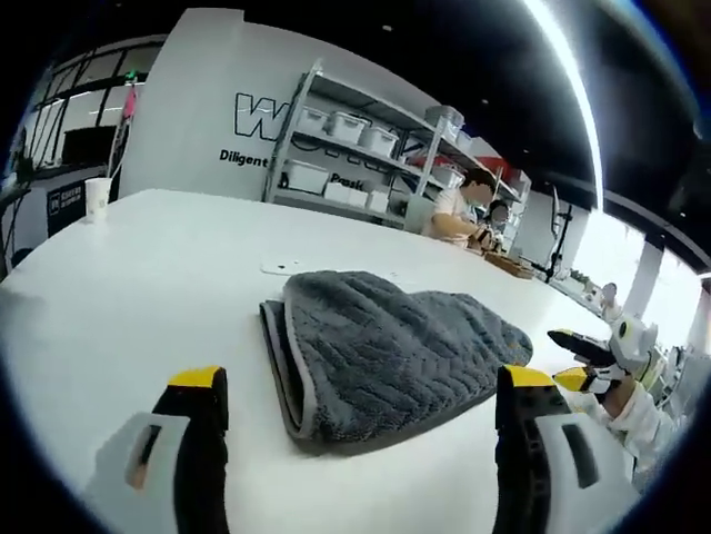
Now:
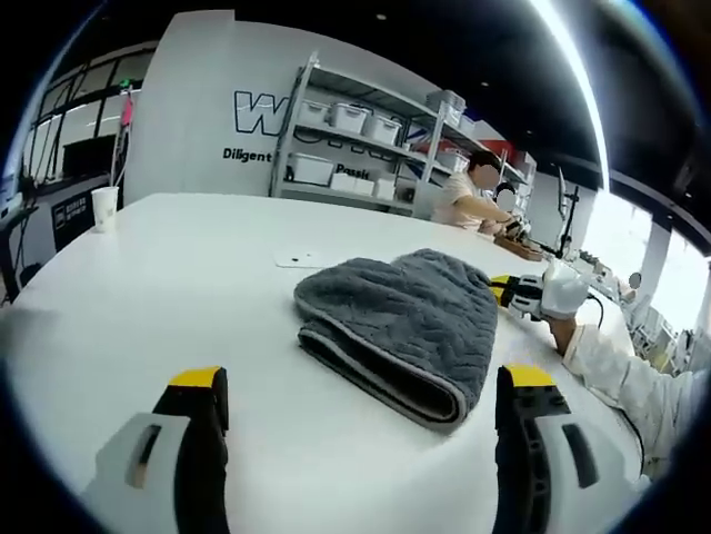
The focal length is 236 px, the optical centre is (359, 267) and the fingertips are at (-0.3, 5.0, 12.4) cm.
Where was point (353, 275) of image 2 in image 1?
[339, 281]
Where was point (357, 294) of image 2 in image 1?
[341, 301]
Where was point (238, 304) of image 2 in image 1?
[221, 306]
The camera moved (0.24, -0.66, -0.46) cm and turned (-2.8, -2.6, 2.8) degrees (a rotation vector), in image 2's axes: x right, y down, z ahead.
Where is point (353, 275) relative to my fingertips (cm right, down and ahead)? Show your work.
Match in image 1: (339, 281)
Lens distortion: small
With the camera's turn undone = (339, 281) rotated by (2.8, 2.6, -2.8) degrees = (350, 270)
Shift in y = 270 - 275 = -5 px, too small to triangulate
Depth by eye ≈ 24.9 cm
Right of the camera = (x - centre x) · depth / focal length = (353 - 359) · 24.9 / 236 = -0.6 cm
Down from the camera = (y - centre y) · depth / focal length = (275 - 267) · 24.9 / 236 = 0.8 cm
Offset = (right, down, depth) - fingertips = (-0.6, 0.8, 24.9) - (-0.3, 5.0, 12.4) = (-0.3, -4.2, 12.5) cm
Between the fingers? no
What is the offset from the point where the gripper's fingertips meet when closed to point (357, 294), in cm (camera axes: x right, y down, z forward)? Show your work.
Match in image 1: (341, 301)
Lens distortion: small
With the camera's turn undone = (341, 301) rotated by (2.8, 2.6, -2.8) degrees = (353, 290)
Shift in x = 353 - 357 = -4 px, too small to triangulate
Depth by eye ≈ 23.0 cm
Right of the camera = (x - centre x) · depth / focal length = (357 - 359) · 23.0 / 236 = -0.2 cm
Down from the camera = (y - centre y) · depth / focal length = (294 - 267) · 23.0 / 236 = 2.6 cm
Offset = (right, down, depth) - fingertips = (-0.2, 2.6, 23.0) - (-0.3, 5.0, 12.4) = (0.1, -2.4, 10.6) cm
Between the fingers? no
